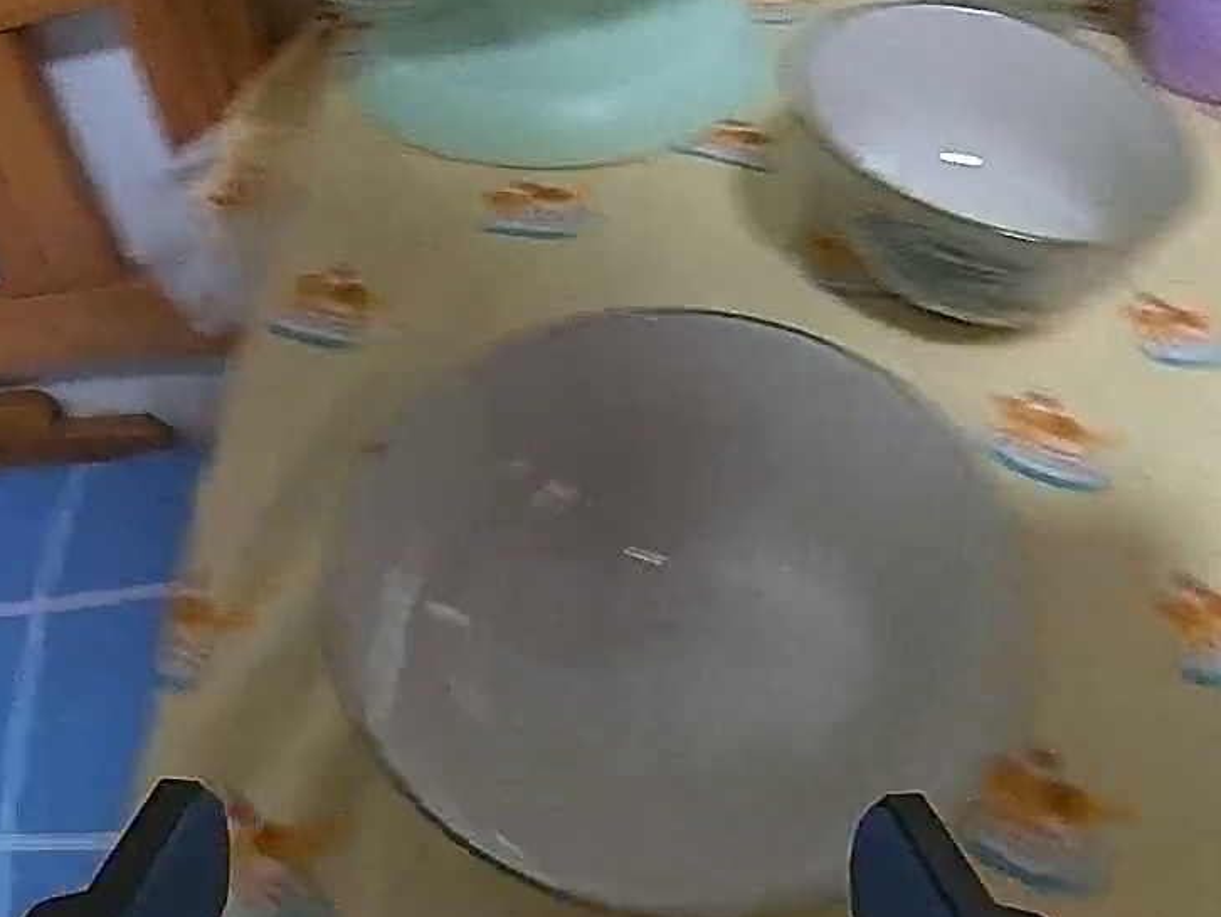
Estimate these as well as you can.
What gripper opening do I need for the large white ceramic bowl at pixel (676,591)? 12 cm
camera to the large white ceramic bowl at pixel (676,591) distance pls 22 cm
